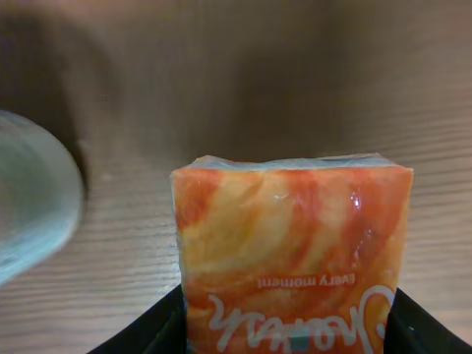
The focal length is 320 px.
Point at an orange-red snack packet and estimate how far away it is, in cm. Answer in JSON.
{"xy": [291, 224], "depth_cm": 6.4}
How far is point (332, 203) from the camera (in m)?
0.063
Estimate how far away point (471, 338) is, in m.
0.166
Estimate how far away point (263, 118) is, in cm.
14.6
